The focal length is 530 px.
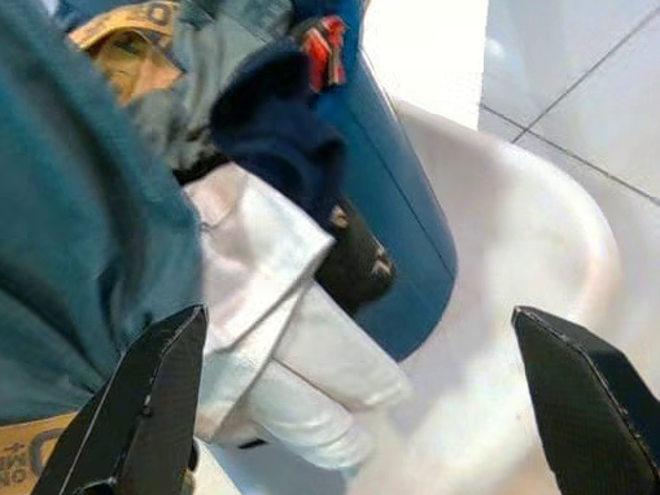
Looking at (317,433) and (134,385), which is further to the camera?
(317,433)

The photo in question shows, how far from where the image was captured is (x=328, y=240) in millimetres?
267

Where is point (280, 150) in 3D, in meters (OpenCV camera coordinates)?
(-0.026, -0.051, 0.274)

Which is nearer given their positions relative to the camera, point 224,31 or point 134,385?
point 134,385

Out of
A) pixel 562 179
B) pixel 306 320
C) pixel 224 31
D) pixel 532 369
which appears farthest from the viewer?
pixel 562 179

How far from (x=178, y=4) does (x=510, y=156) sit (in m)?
0.35

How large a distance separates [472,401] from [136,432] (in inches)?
17.12

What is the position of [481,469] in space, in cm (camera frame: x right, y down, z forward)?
(13.0, 19.1, 44.8)

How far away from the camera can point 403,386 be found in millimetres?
313

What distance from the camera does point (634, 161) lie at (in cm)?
91.7

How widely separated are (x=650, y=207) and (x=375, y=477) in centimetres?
67.3

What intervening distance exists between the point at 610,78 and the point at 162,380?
114.8 centimetres

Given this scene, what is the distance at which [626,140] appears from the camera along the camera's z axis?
94.3 cm

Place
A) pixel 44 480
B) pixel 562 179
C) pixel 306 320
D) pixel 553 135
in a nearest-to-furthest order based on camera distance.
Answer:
pixel 44 480
pixel 306 320
pixel 562 179
pixel 553 135

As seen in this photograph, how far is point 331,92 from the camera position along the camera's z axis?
0.953ft

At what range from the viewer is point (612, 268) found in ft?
1.60

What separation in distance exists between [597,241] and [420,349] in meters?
0.19

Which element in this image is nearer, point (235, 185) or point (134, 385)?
point (134, 385)

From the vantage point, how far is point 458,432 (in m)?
0.46

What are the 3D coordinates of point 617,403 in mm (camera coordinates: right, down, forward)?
(44, 24, 80)

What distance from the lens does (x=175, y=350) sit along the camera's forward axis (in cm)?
9.4

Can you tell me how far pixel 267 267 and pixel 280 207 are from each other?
0.105 ft

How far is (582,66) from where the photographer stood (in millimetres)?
1064
